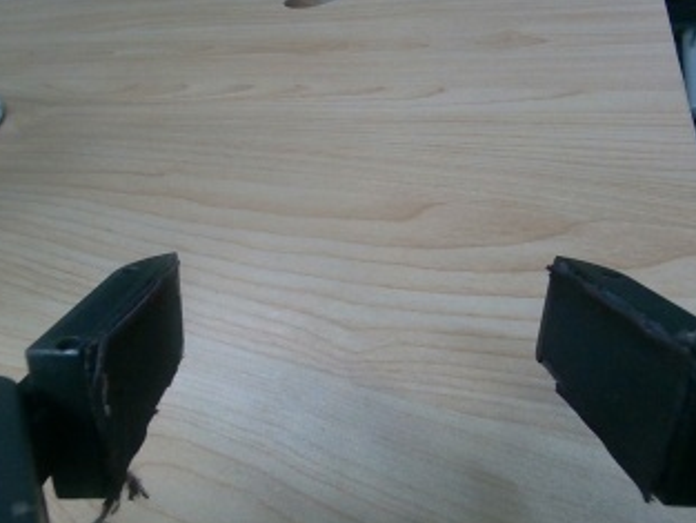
the spot at (585, 397) depth from viewpoint (millimetres) = 87
depth at the spot at (92, 259) (millimetres) = 195
the spot at (583, 223) camera depth (millimetres) = 176
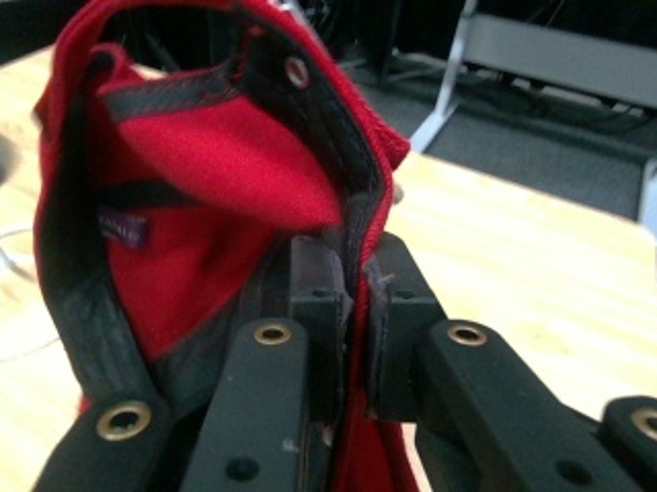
the spot at (594, 156) depth from viewpoint (millimetres) = 1681
depth at the spot at (444, 394) (millimetres) = 67
the spot at (598, 283) camera depth (millimetres) = 388
